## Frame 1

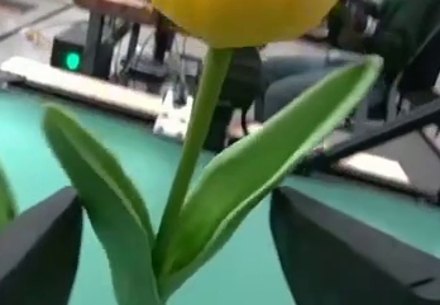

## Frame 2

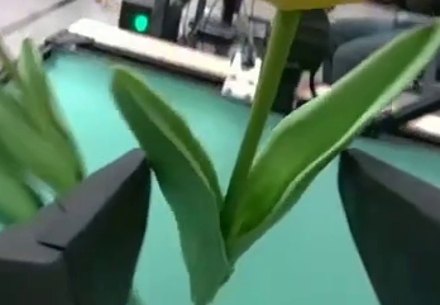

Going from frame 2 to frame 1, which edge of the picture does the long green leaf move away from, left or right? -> right
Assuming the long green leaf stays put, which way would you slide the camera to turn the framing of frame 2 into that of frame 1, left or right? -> right
